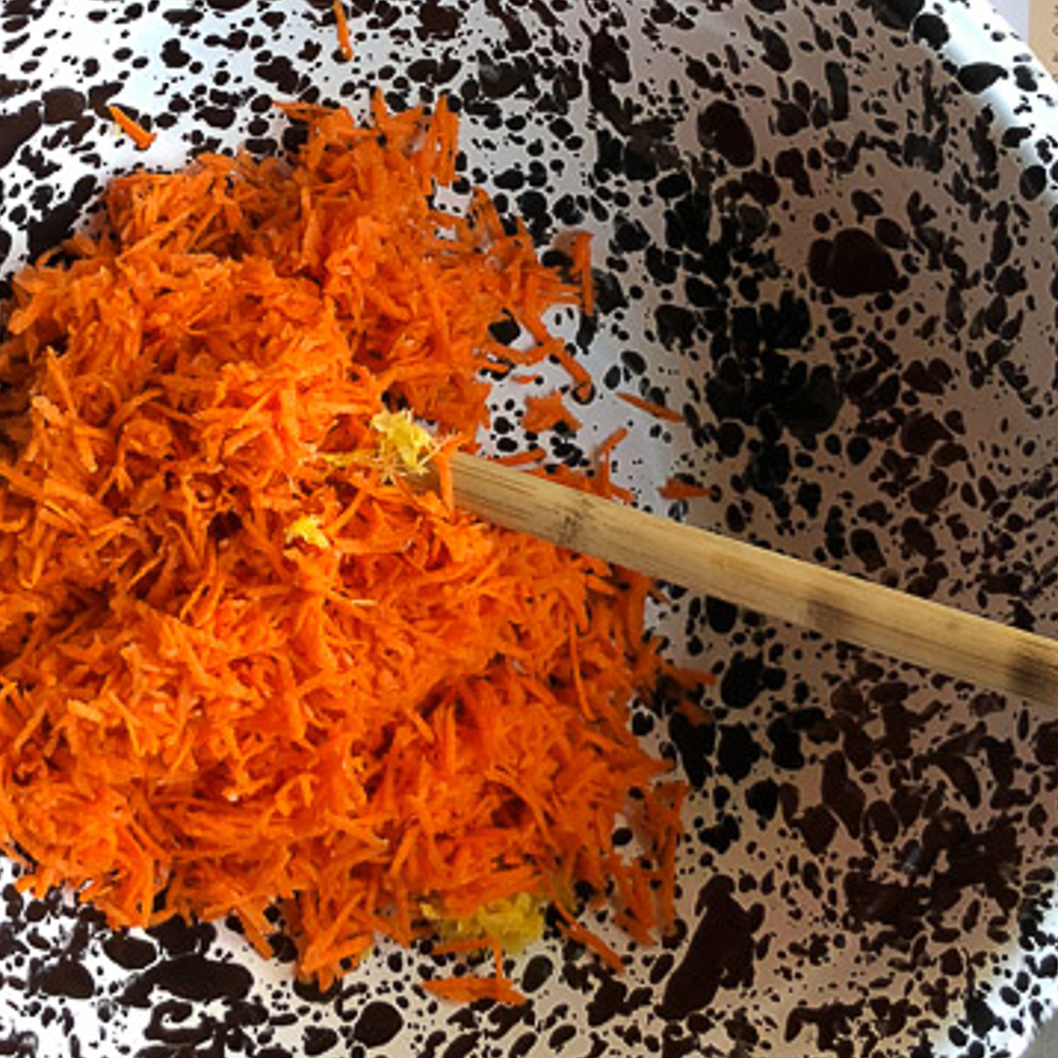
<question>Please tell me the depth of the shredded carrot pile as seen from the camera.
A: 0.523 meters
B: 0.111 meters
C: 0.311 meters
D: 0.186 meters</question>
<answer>A</answer>
